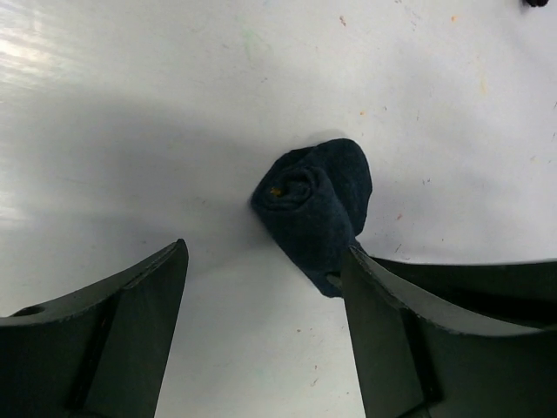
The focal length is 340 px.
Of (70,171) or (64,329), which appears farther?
(70,171)

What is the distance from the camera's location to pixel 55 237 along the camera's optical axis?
0.146 meters

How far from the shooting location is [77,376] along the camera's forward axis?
0.228 feet

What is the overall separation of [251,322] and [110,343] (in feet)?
0.467

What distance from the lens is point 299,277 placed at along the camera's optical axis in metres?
0.229

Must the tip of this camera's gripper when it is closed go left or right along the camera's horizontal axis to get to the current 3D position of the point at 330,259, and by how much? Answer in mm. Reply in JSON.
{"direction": "right", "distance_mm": 34}

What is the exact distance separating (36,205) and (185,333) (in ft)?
0.332

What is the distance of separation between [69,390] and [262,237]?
0.465 feet

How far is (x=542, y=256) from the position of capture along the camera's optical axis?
0.459 m

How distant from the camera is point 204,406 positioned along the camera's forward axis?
21.2 centimetres

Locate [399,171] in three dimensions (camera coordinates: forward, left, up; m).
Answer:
(0.256, -0.092, 0.030)

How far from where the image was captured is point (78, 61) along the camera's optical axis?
0.445ft

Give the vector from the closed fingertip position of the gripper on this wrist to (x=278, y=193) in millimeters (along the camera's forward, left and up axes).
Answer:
(33, -7, 27)

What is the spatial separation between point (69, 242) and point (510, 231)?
42.9 cm

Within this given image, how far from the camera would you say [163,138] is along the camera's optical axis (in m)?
0.160

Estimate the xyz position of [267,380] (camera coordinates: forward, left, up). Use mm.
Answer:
(237, 7, -118)

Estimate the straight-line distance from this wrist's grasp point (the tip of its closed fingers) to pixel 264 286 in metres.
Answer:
0.072

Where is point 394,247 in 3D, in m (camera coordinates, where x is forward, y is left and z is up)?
(0.277, -0.096, -0.030)

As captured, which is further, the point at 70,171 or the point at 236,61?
the point at 236,61

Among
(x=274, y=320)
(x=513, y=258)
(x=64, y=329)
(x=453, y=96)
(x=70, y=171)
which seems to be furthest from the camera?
(x=513, y=258)

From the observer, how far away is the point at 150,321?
0.106 metres

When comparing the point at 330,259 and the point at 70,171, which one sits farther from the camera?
the point at 330,259

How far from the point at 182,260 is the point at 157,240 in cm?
3.8

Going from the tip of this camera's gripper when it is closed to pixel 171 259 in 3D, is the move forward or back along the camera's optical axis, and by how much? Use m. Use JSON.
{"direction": "back", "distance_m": 0.024}

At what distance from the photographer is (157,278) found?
112mm

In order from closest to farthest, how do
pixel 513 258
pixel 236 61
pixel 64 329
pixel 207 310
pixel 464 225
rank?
1. pixel 64 329
2. pixel 236 61
3. pixel 207 310
4. pixel 464 225
5. pixel 513 258

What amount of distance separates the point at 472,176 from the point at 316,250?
0.215 meters
